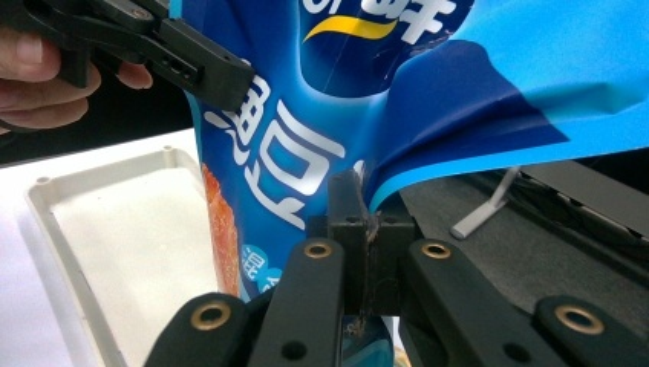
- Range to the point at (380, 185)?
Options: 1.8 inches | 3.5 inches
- 3.5 inches
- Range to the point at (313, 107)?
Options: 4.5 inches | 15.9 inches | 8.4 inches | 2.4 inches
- 4.5 inches
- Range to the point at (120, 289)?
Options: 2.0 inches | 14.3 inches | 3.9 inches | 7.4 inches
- 14.3 inches
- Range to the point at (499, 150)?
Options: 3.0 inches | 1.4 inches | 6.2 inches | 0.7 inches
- 3.0 inches
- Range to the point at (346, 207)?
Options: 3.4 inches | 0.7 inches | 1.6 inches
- 3.4 inches
